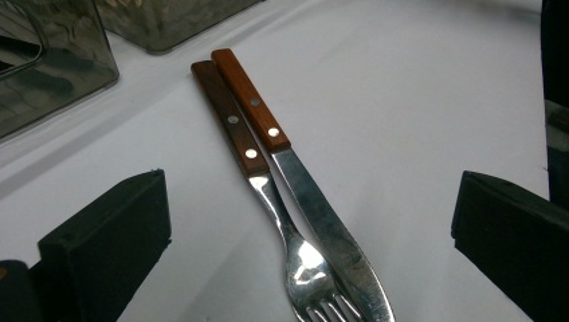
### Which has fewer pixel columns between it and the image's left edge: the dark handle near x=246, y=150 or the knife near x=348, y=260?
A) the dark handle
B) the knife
A

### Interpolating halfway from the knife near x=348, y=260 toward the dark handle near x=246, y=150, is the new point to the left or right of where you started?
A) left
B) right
A

